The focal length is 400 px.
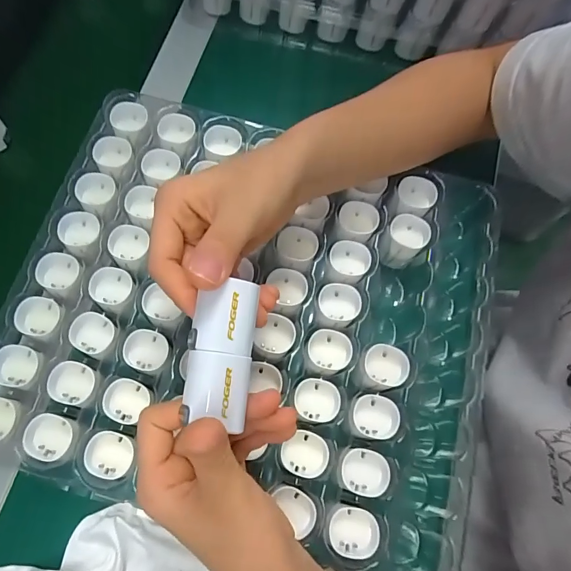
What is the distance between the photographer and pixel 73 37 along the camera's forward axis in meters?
0.508

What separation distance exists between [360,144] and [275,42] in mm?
214

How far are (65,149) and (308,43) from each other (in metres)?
0.463

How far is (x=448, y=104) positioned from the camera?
326 mm

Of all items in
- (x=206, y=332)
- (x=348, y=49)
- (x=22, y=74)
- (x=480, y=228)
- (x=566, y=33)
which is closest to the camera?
(x=206, y=332)

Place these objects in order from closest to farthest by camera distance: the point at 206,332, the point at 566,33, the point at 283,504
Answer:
the point at 206,332 < the point at 283,504 < the point at 566,33

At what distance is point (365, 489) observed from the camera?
258 mm

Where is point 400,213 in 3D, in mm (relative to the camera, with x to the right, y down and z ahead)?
(87, -54, 339)

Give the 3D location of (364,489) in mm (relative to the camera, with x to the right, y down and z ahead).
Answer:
(49, 134, 258)

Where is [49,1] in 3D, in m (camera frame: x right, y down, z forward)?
(-0.279, -0.327, 0.470)

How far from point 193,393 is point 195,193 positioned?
0.103 metres

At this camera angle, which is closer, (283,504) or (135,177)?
(283,504)

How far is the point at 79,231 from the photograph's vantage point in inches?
11.84

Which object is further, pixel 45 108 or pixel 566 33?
pixel 45 108

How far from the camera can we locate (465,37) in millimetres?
408

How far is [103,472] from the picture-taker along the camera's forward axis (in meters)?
0.236

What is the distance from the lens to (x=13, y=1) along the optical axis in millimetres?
477

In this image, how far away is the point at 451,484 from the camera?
10.34 inches

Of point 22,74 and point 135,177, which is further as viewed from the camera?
point 22,74

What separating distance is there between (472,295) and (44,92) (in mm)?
639

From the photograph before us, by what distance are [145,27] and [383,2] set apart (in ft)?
0.870

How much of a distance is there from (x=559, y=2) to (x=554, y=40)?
0.110 m

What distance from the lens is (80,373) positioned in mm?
259
